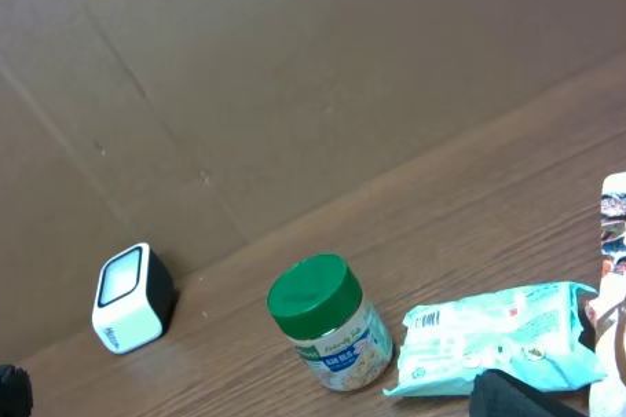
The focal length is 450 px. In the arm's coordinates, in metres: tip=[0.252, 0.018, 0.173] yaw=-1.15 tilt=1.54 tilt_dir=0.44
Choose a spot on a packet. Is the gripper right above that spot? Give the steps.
Packet: at (509, 330)
Spot straight below the gripper: below the picture
Offset right in the picture ~ 0.075 m
Offset up in the picture ~ 0.145 m
Picture right, in the arm's axes = (cos(yaw), sin(yaw)) = (cos(-1.15), sin(-1.15)) = (0.408, -0.913)
Picture up, in the arm's axes = (-sin(yaw), cos(yaw)) = (0.913, 0.408)
Move = offset right * picture right + offset up * picture up = 0.075 * (0.408, -0.913) + 0.145 * (0.913, 0.408) = (0.163, -0.009) m
Goal = tip + move = (0.252, 0.018) + (0.163, -0.009) = (0.415, 0.009) m
Distance to move = sqrt(0.163**2 + (-0.009)**2) = 0.163 m
Lined up (within 0.02 m)? 0.163 >= 0.02, so no
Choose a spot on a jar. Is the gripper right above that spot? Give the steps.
Jar: at (326, 317)
Spot straight below the gripper: below the picture
Offset right in the picture ~ -0.022 m
Offset up in the picture ~ 0.171 m
Picture right, in the arm's axes = (cos(yaw), sin(yaw)) = (cos(-1.15), sin(-1.15)) = (0.408, -0.913)
Picture up, in the arm's axes = (-sin(yaw), cos(yaw)) = (0.913, 0.408)
Move = offset right * picture right + offset up * picture up = -0.022 * (0.408, -0.913) + 0.171 * (0.913, 0.408) = (0.147, 0.090) m
Goal = tip + move = (0.252, 0.018) + (0.147, 0.090) = (0.399, 0.108) m
Distance to move = sqrt(0.147**2 + 0.090**2) = 0.172 m
Lined up (within 0.02 m)? 0.172 >= 0.02, so no
